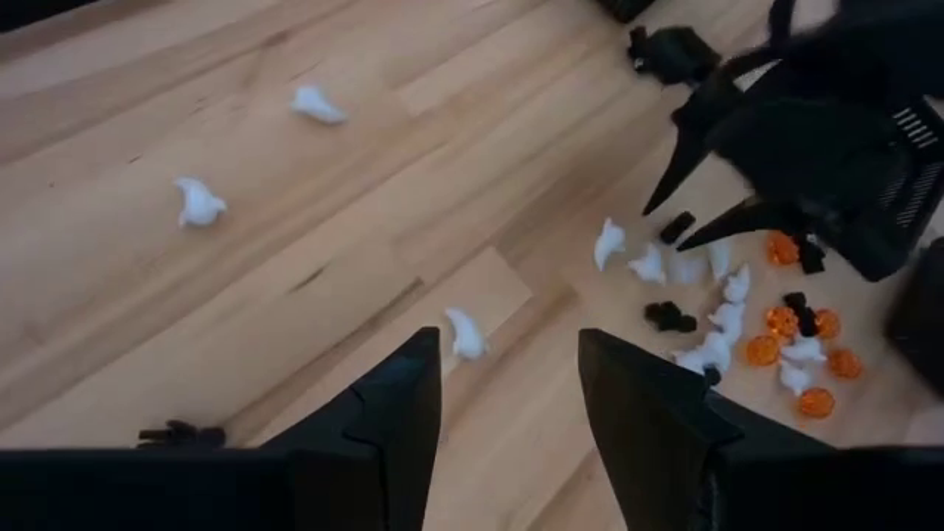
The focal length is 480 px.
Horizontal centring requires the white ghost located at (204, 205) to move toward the right.
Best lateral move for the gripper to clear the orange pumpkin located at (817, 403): left.
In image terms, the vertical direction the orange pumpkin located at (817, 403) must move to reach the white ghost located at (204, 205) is up.
